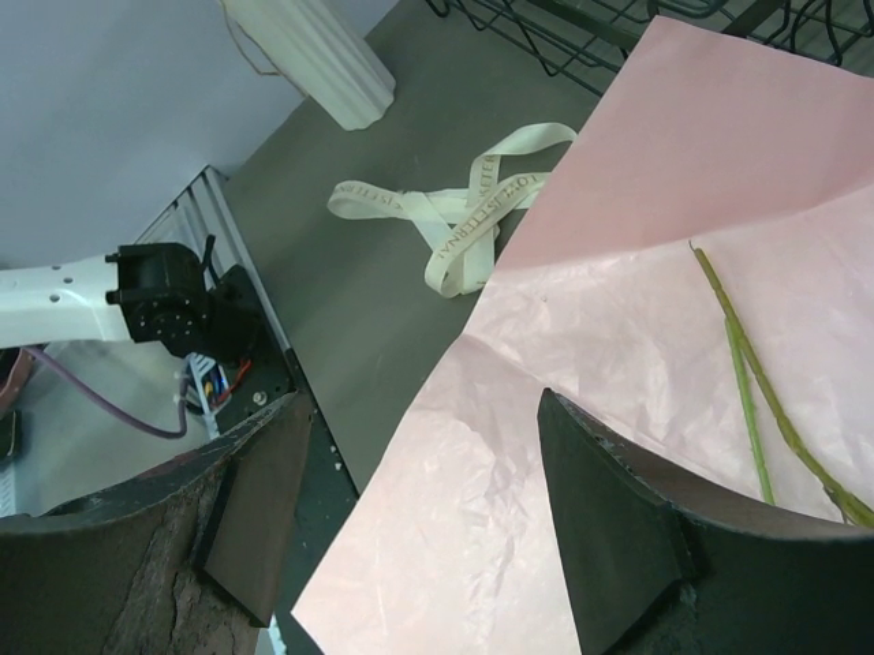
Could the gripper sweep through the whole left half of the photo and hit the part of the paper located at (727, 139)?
no
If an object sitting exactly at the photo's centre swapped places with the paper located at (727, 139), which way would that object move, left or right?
right
